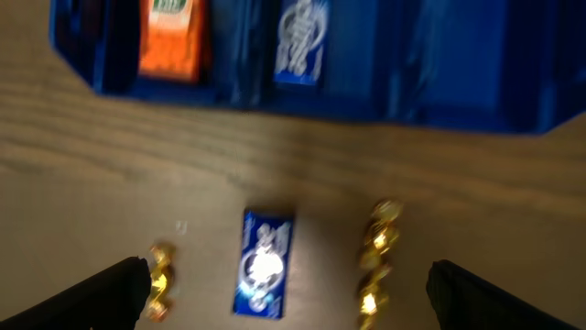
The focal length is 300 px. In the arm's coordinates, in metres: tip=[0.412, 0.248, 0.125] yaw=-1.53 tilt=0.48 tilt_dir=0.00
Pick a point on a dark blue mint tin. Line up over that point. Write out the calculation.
Dark blue mint tin: pixel (267, 228)
Where the gripper would land: (289, 204)
Error right in the image ≈ -0.015 m
Error up in the image ≈ -0.013 m
Image right, in the arm's axes = (cos(yaw), sin(yaw)) = (cos(-1.53), sin(-1.53)) = (0.041, -0.999)
Image up, in the arm's axes = (-sin(yaw), cos(yaw)) = (0.999, 0.041)
Move = error right × image right + error up × image up = -0.015 × (0.041, -0.999) + (-0.013) × (0.999, 0.041) = (-0.014, 0.014) m
Target = tip + move = (0.412, 0.248) + (-0.014, 0.014) = (0.398, 0.262) m
Distance to move = √((-0.014)² + 0.014²) = 0.01980 m
Already lined up (within 0.02 m)? 0.01980 < 0.02, so yes
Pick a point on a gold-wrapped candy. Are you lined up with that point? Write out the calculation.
Gold-wrapped candy: pixel (159, 303)
Where the gripper would land: (289, 204)
Error right in the image ≈ -0.098 m
Error up in the image ≈ -0.078 m
Image right, in the arm's axes = (cos(yaw), sin(yaw)) = (cos(-1.53), sin(-1.53)) = (0.041, -0.999)
Image up, in the arm's axes = (-sin(yaw), cos(yaw)) = (0.999, 0.041)
Move = error right × image right + error up × image up = -0.098 × (0.041, -0.999) + (-0.078) × (0.999, 0.041) = (-0.082, 0.095) m
Target = tip + move = (0.412, 0.248) + (-0.082, 0.095) = (0.330, 0.343) m
Distance to move = √((-0.082)² + 0.095²) = 0.125 m
Lined up (within 0.02 m)? 0.125 ≥ 0.02, so no
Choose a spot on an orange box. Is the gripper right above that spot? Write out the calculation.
Orange box: pixel (176, 45)
Where the gripper would land: (289, 204)
Error right in the image ≈ -0.072 m
Error up in the image ≈ 0.102 m
Image right, in the arm's axes = (cos(yaw), sin(yaw)) = (cos(-1.53), sin(-1.53)) = (0.041, -0.999)
Image up, in the arm's axes = (-sin(yaw), cos(yaw)) = (0.999, 0.041)
Move = error right × image right + error up × image up = -0.072 × (0.041, -0.999) + 0.102 × (0.999, 0.041) = (0.099, 0.076) m
Target = tip + move = (0.412, 0.248) + (0.099, 0.076) = (0.511, 0.324) m
Distance to move = √(0.099² + 0.076²) = 0.125 m
Lined up (within 0.02 m)? 0.125 ≥ 0.02, so no
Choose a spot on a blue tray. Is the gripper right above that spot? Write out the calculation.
Blue tray: pixel (454, 64)
Where the gripper would land: (289, 204)
Error right in the image ≈ 0.124 m
Error up in the image ≈ 0.110 m
Image right, in the arm's axes = (cos(yaw), sin(yaw)) = (cos(-1.53), sin(-1.53)) = (0.041, -0.999)
Image up, in the arm's axes = (-sin(yaw), cos(yaw)) = (0.999, 0.041)
Move = error right × image right + error up × image up = 0.124 × (0.041, -0.999) + 0.110 × (0.999, 0.041) = (0.115, -0.119) m
Target = tip + move = (0.412, 0.248) + (0.115, -0.119) = (0.527, 0.129) m
Distance to move = √(0.115² + (-0.119)²) = 0.165 m
Lined up (within 0.02 m)? 0.165 ≥ 0.02, so no
